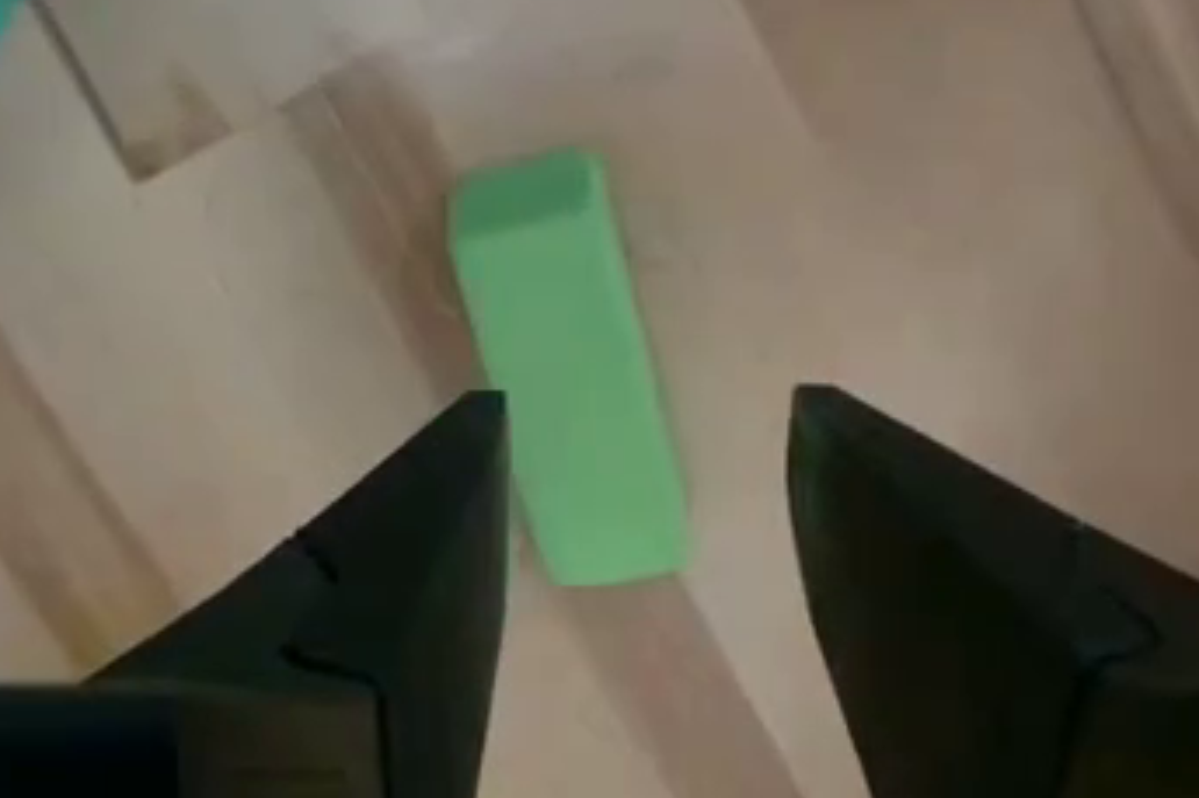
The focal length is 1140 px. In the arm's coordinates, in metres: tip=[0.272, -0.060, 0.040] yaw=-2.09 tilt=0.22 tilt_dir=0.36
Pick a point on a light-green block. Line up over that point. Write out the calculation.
Light-green block: at (569, 412)
Going straight down, the gripper lands at: (699, 309)
Gap right in the picture ≈ -0.017 m
Gap up in the picture ≈ -0.012 m
Picture right, in the arm's axes = (cos(yaw), sin(yaw)) = (cos(-2.09), sin(-2.09)) = (-0.496, -0.868)
Picture up, in the arm's axes = (-sin(yaw), cos(yaw)) = (0.868, -0.496)
Move = gap right × picture right + gap up × picture up = -0.017 × (-0.496, -0.868) + (-0.012) × (0.868, -0.496) = (-0.002, 0.021) m
New position = tip + move = (0.272, -0.060) + (-0.002, 0.021) = (0.270, -0.039) m
Length of the move = √((-0.002)² + 0.021²) = 0.021 m
Lined up before the move (within 0.02 m)? 0.021 ≥ 0.02, so no
